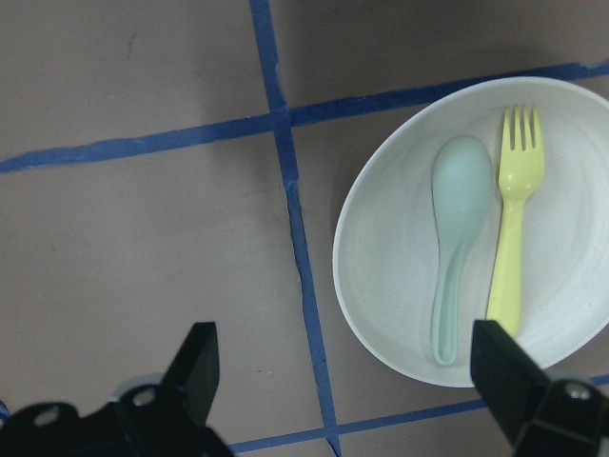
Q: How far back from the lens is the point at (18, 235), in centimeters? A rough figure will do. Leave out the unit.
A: 26
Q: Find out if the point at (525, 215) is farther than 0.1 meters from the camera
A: Yep.
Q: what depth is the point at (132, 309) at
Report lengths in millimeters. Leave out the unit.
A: 284
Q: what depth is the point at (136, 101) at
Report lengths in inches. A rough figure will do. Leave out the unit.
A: 9
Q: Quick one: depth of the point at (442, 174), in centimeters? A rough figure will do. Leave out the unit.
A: 26
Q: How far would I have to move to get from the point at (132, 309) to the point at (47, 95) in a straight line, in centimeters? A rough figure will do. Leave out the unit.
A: 13
